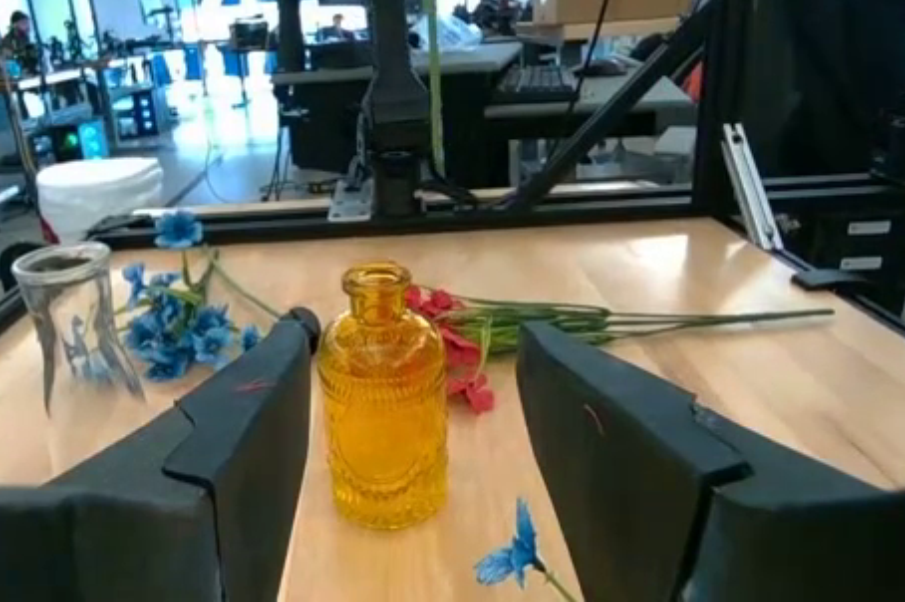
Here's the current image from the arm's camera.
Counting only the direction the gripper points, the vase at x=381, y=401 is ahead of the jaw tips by 0.168 m.
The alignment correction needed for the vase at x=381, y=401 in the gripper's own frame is 0.001 m left and 0.118 m down.
